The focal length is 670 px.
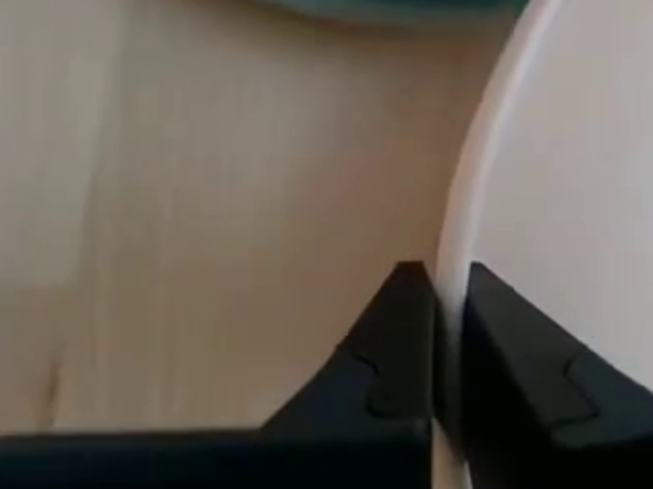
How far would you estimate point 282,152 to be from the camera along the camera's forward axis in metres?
0.176

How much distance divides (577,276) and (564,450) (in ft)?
0.236

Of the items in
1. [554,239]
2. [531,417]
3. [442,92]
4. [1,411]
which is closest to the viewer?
[531,417]

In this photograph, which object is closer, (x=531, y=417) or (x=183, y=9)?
(x=531, y=417)

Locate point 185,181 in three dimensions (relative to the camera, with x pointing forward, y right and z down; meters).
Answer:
(0.170, -0.035, -0.016)

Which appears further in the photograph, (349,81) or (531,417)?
(349,81)

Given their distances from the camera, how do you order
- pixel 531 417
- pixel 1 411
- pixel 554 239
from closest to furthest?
1. pixel 531 417
2. pixel 554 239
3. pixel 1 411

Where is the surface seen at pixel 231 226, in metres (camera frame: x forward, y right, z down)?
(0.173, -0.024, -0.005)

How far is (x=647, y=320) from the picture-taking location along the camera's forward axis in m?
0.131

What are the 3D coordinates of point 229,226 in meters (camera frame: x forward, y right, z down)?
(0.173, -0.024, -0.005)

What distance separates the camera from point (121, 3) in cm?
16.6

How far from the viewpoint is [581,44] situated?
0.117 metres

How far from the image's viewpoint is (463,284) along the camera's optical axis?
9.4 centimetres

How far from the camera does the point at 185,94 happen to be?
0.557 feet

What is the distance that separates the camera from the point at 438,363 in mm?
89

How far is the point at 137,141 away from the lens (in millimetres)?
168

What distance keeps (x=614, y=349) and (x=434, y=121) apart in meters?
0.083

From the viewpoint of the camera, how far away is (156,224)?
169 mm

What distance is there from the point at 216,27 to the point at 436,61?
2.39 inches

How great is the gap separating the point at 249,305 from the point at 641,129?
10.2cm

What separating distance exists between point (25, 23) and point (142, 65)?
0.028 meters
